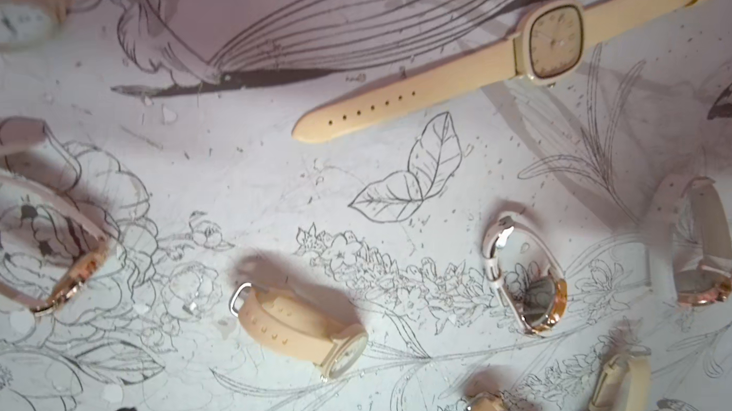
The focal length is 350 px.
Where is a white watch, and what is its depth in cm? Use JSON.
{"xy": [694, 286], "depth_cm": 21.5}
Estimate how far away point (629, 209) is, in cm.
21.7
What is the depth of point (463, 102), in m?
0.179
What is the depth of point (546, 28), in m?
0.169
